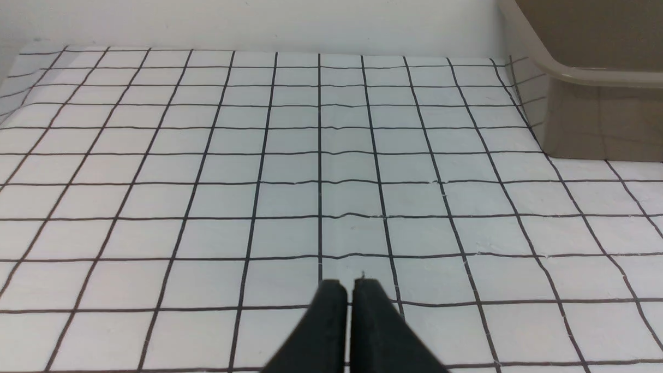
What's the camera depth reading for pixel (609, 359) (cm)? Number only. 25.9
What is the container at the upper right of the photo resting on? It is resting on a flat surface marked with lines.
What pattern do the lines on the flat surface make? The lines cross to form a grid of squares.
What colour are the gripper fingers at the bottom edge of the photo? Black
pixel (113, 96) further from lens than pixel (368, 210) Yes
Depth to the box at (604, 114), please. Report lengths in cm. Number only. 36.5
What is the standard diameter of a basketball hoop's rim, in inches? 18 inches
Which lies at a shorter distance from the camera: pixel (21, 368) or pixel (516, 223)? pixel (21, 368)
